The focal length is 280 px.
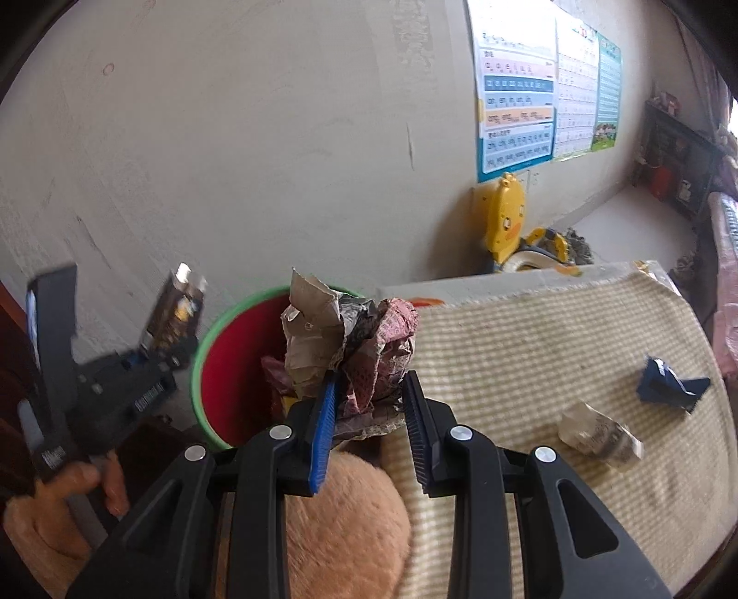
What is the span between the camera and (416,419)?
0.085m

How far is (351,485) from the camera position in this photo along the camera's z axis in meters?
0.172

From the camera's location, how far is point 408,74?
371 millimetres

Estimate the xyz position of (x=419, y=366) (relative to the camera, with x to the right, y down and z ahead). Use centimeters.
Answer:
(5.1, 5.6, 28.6)

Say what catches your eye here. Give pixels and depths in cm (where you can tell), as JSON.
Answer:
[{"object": "crumpled clear wrapper", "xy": [600, 436]}, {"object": "bin", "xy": [206, 343], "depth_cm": 32.5}, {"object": "yellow duck seat", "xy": [508, 221], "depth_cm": 64.2}, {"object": "table", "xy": [531, 350], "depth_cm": 28.1}, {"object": "tan plush toy", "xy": [342, 521], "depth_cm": 14.6}, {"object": "blue scrap", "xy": [669, 383]}]

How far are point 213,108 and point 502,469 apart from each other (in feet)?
1.542

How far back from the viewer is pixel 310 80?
31.7 cm

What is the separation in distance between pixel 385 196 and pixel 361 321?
0.474 meters

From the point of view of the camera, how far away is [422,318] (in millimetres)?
330

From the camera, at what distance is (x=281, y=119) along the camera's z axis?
34.3cm

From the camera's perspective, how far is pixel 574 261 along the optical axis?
0.825 meters

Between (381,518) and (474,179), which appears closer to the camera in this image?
(381,518)

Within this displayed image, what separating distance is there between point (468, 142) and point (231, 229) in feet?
1.728

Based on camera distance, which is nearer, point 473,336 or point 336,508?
point 336,508

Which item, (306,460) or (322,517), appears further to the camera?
(322,517)

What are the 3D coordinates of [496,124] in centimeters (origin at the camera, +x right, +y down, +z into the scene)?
(30.4, -45.1, 52.4)

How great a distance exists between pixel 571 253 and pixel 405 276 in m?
0.668

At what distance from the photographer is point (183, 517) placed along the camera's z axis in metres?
0.040
